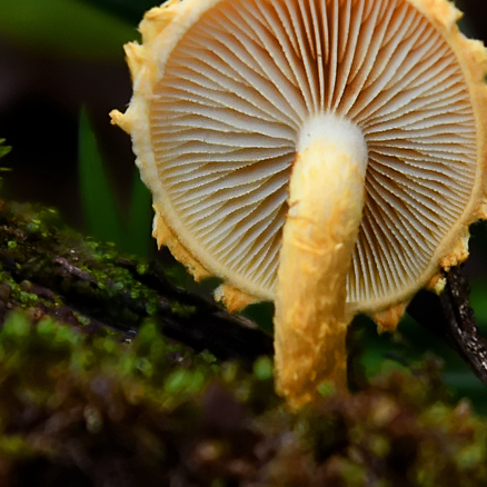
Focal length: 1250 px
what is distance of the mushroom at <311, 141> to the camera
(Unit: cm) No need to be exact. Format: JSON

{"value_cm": 12}

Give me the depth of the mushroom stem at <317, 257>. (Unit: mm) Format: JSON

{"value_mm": 111}

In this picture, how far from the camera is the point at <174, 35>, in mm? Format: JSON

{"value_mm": 110}

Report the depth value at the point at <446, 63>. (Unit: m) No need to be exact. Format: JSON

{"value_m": 0.11}

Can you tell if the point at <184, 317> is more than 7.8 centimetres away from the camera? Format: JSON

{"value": true}

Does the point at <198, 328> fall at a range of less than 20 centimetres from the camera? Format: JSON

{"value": true}

